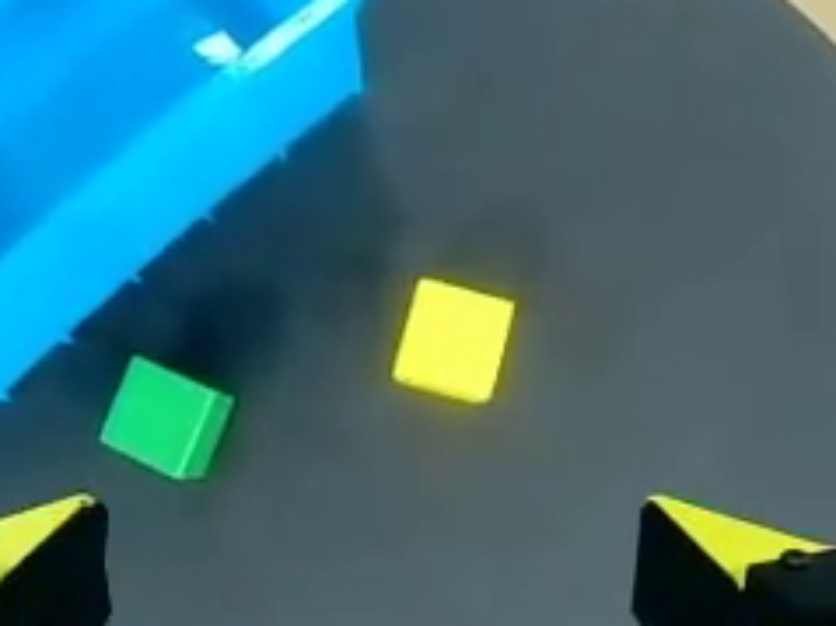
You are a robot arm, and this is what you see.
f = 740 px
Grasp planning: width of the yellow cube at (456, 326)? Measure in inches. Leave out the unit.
1.1
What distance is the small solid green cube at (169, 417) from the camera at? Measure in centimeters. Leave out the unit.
21.5
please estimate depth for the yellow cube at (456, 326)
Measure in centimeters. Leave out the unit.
21.6
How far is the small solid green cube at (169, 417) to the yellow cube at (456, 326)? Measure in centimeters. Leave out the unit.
9.1
